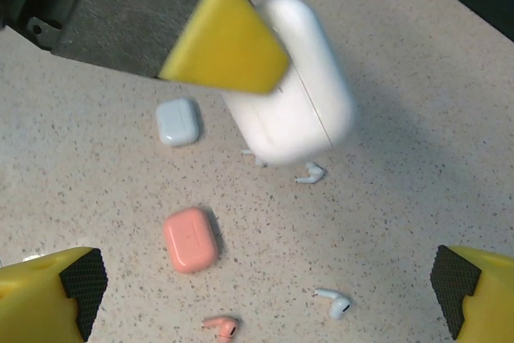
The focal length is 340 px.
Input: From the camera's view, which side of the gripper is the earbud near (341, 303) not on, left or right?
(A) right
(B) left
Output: (B) left
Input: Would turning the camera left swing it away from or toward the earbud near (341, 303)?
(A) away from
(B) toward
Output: (A) away from
